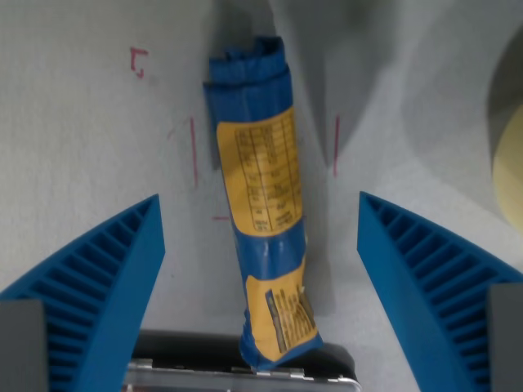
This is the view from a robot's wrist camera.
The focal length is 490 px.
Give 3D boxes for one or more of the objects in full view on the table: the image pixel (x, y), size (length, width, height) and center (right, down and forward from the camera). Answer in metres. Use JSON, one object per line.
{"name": "blue and yellow wrapper", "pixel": [249, 97], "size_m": [0.149, 0.036, 0.036], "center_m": [0.002, 0.009, 0.218]}

